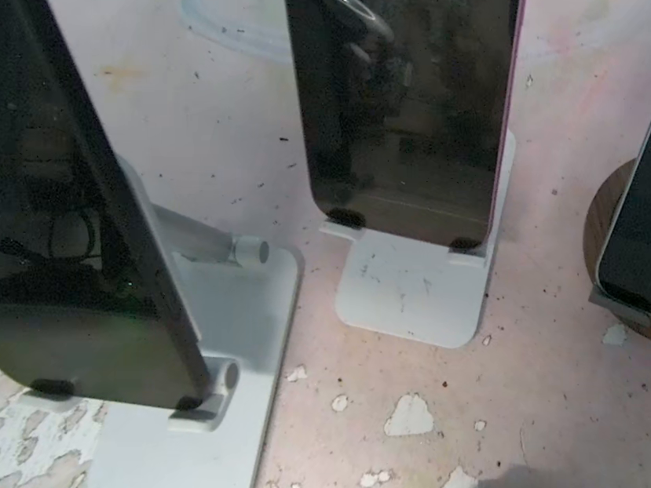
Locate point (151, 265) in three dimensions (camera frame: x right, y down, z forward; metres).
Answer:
(-0.045, 0.006, 0.174)

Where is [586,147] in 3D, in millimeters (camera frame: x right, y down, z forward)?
(135, -48, 255)

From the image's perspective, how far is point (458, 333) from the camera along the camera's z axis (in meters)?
0.235

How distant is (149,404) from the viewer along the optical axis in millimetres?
217

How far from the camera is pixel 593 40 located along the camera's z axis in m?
0.275

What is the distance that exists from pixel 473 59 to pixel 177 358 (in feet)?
0.427

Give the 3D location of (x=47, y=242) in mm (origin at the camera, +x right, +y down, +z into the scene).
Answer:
(-70, 1, 175)

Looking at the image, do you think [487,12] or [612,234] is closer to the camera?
[487,12]

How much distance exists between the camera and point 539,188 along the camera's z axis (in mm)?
254

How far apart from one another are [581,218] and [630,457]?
0.356 ft

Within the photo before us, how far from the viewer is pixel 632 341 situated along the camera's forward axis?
0.216 meters

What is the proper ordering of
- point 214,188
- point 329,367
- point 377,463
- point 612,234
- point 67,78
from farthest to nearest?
point 214,188 > point 329,367 > point 377,463 > point 612,234 > point 67,78

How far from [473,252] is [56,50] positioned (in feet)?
0.446

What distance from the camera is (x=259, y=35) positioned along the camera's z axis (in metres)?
0.332

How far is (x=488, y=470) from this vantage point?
0.218m

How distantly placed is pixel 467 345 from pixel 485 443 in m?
0.042

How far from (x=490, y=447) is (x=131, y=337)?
14.2 cm

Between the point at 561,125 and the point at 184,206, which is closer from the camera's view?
the point at 561,125

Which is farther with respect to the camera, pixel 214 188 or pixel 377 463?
pixel 214 188

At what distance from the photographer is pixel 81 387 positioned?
0.724 ft

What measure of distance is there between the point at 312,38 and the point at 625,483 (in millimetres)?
204

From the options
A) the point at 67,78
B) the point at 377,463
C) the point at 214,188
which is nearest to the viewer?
the point at 67,78

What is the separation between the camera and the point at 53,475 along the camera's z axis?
27.5 centimetres
